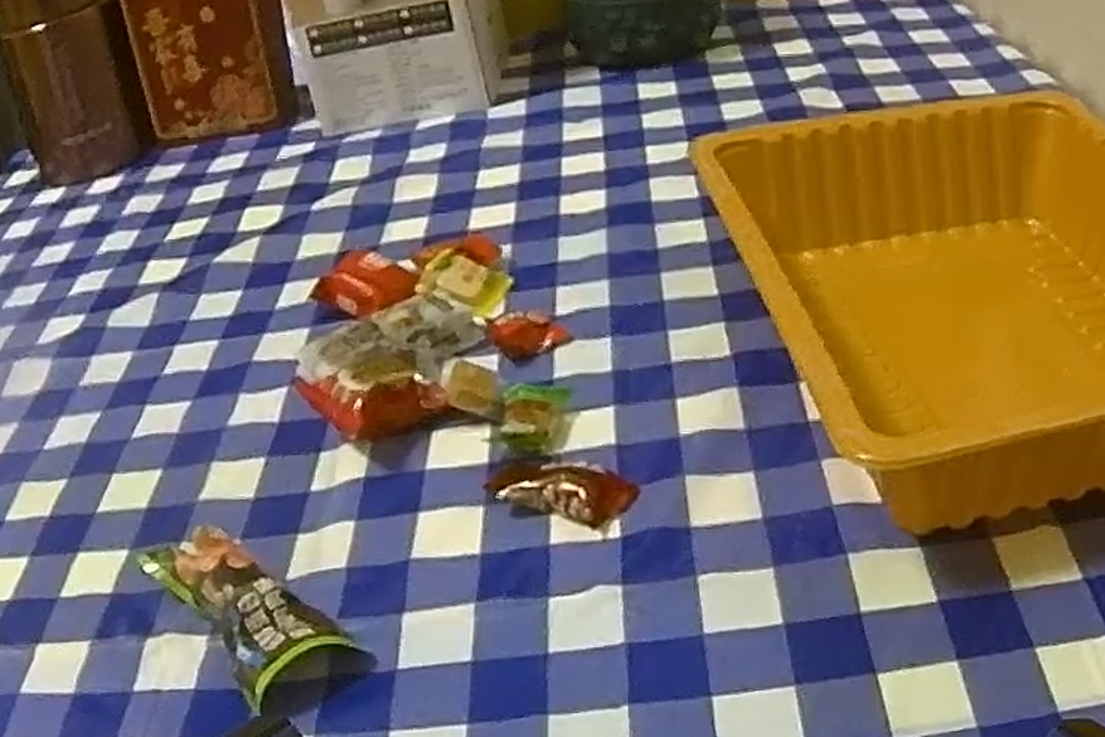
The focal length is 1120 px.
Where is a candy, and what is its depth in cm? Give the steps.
Pixel: (580, 494)
Edges: (498, 470), (628, 506)
Size in pixels = sqrt((628 - 498)**2 + (506 - 470)**2) = 135 px
Real size ~ 5.5 cm
Distance = focal length * real size / size in pixels = 1120 * 5.5 / 135 = 45.6 cm
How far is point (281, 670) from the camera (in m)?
0.391
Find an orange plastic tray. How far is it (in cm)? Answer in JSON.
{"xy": [1013, 319], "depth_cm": 51.7}
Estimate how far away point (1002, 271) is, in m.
0.548
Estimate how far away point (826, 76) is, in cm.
76.8
